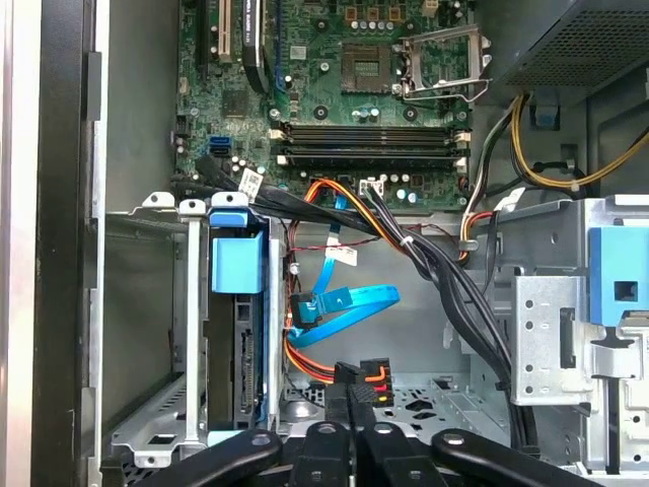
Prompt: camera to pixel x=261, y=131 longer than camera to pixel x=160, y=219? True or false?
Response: True

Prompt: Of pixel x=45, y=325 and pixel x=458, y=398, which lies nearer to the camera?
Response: Pixel x=45, y=325

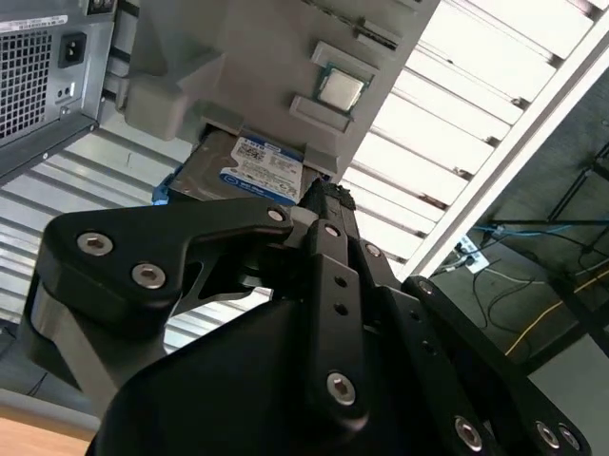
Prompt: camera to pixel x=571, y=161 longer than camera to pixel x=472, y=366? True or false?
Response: True

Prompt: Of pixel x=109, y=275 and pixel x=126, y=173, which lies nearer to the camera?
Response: Pixel x=109, y=275

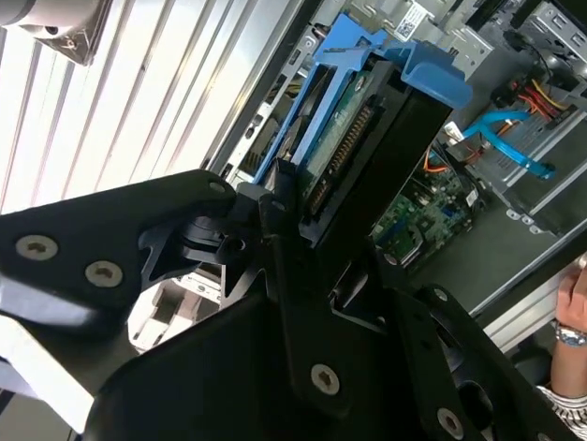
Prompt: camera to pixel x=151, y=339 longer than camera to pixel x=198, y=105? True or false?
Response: True

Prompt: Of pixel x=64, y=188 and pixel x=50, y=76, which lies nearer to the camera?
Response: Pixel x=50, y=76

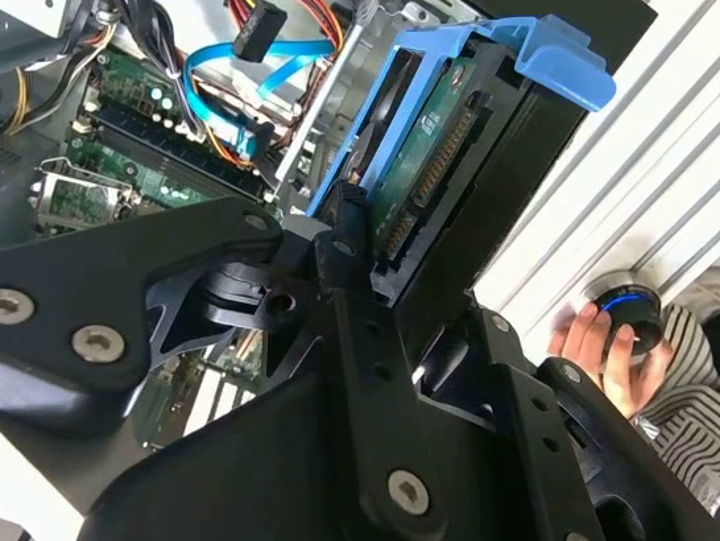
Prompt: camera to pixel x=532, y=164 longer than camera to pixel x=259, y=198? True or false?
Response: False

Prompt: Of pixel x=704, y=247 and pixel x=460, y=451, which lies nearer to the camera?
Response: Pixel x=460, y=451

